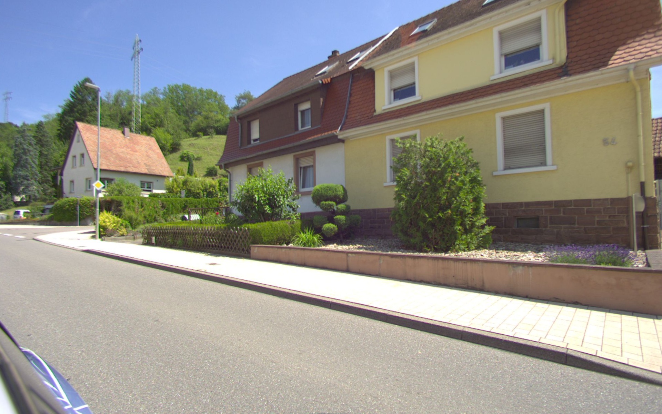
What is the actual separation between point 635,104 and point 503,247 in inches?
162

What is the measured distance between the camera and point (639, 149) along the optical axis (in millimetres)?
7563

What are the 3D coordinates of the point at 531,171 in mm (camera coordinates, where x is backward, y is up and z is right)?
(-9009, 869, 5374)

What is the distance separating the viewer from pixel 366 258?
7.26 metres

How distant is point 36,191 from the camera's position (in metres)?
54.0

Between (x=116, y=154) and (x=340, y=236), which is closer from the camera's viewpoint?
(x=340, y=236)

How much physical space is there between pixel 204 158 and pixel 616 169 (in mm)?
67633

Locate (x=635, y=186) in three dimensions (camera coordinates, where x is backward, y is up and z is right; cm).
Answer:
(-761, 43, 685)

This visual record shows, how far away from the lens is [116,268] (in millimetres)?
9513

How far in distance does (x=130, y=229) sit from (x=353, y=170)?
17.8 metres

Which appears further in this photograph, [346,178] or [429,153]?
[346,178]

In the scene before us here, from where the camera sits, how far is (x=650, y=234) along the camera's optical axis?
7295 mm

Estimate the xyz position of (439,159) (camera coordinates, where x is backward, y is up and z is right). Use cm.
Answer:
(-814, 107, 269)

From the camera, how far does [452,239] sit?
7874 millimetres

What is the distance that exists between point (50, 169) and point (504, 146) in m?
68.8

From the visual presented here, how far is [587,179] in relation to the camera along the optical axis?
323 inches

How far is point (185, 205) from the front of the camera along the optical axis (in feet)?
104

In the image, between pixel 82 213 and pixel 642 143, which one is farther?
pixel 82 213

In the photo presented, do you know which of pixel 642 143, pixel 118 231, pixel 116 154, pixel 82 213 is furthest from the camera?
pixel 116 154

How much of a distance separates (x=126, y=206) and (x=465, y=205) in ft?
76.1

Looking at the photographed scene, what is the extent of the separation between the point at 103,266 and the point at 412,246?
8618mm

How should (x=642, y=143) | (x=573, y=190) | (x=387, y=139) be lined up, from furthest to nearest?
(x=387, y=139)
(x=573, y=190)
(x=642, y=143)

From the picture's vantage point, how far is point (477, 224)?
317 inches
